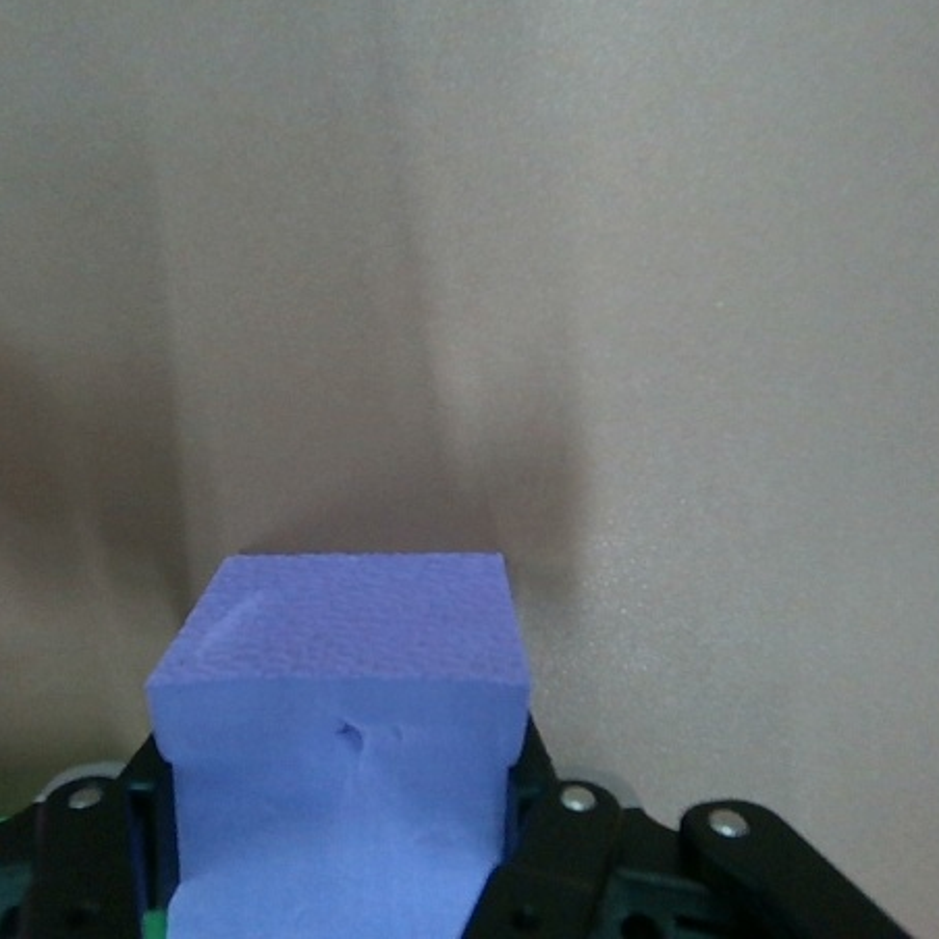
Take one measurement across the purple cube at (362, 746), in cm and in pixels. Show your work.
True size ≈ 5.6 cm
Edges: (161, 746), (520, 746)
Apparent size = 520 - 161 = 359 px
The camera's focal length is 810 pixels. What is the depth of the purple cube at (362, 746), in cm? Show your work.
Distance = focal length × true size / apparent size = 810 × 5.6 / 359 = 12.6 cm
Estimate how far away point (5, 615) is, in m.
0.185
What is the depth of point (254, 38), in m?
0.160
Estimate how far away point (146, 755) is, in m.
0.129
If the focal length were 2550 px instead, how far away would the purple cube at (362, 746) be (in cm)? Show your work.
Distance = focal length × true size / apparent size = 2550 × 5.6 / 359 = 39.8 cm
